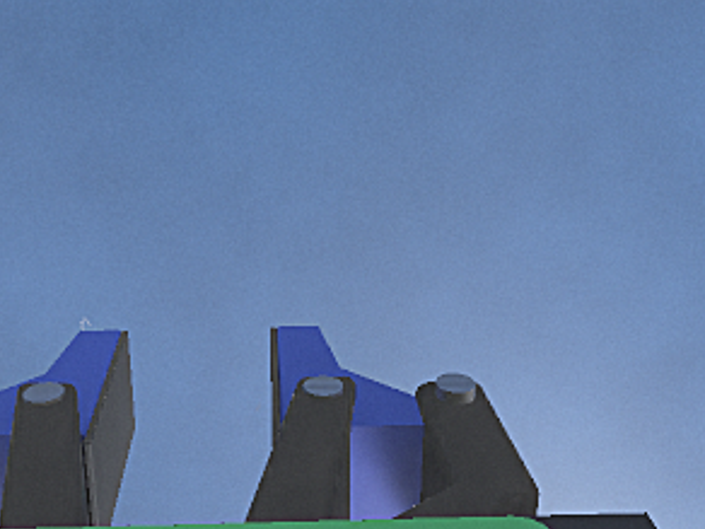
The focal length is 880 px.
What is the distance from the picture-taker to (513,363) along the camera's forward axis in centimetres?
20.7

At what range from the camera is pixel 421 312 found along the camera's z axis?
0.657 ft

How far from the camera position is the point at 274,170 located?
184 millimetres

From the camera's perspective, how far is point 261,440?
208mm
